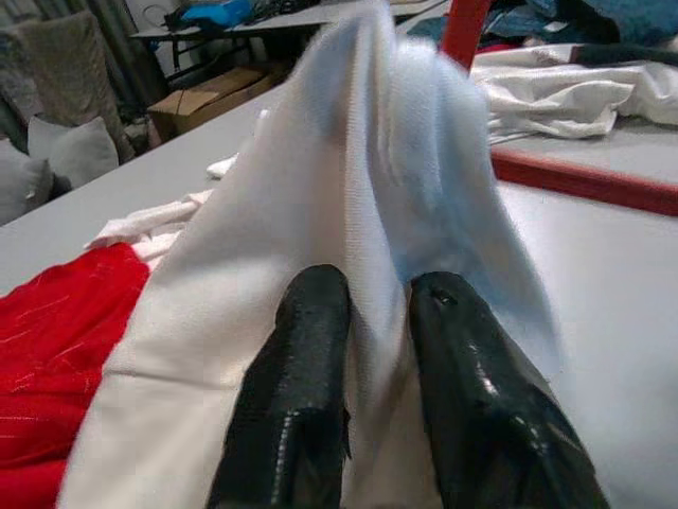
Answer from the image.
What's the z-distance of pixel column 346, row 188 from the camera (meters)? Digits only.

0.084

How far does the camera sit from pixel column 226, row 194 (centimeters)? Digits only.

10.3

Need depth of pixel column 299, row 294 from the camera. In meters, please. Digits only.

0.083

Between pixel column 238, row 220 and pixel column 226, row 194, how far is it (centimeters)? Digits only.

0.7

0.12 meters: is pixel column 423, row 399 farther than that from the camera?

Nope

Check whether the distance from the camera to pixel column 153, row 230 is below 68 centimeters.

Yep

